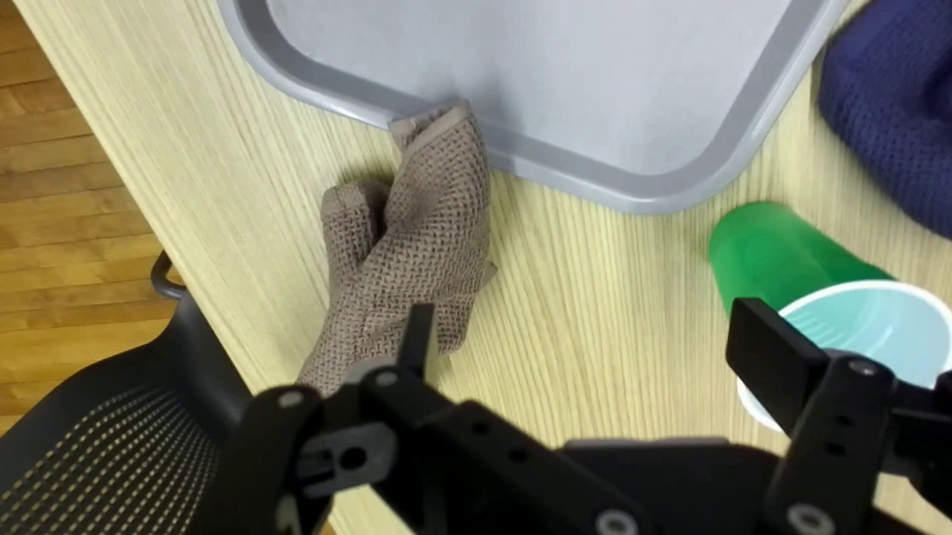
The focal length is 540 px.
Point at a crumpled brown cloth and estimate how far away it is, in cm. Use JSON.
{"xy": [417, 246], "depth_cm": 28.2}
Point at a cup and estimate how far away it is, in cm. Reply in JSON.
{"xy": [777, 250], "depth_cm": 28.2}
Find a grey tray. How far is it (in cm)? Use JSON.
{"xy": [631, 198], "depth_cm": 32.2}
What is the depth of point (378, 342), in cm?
31.7
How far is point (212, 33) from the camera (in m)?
0.31
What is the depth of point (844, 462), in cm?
8.0
